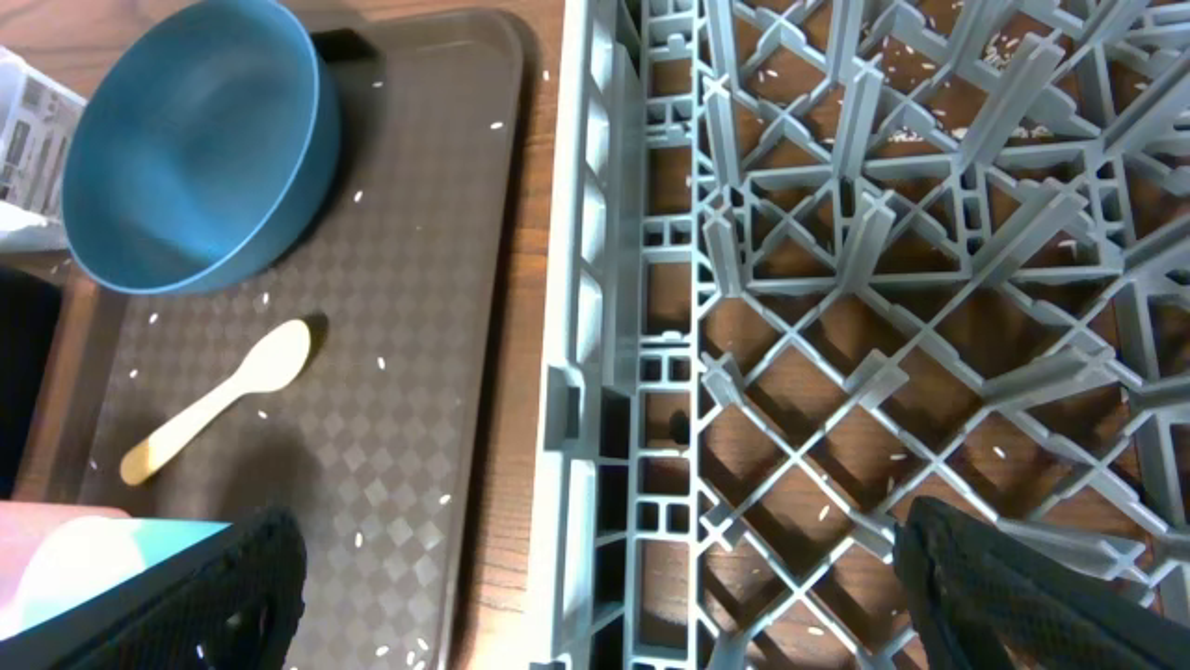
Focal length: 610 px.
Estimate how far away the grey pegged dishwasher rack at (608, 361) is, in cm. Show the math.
True span: about 23.6 cm
Edge pixels: (545, 335), (1153, 335)
Span in pixels = 1153 - 545 = 608 px
Depth = focal length * true span / span in pixels = 610 * 23.6 / 608 = 23.7 cm
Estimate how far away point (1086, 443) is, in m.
0.24
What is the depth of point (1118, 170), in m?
0.25
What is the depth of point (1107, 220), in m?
0.25
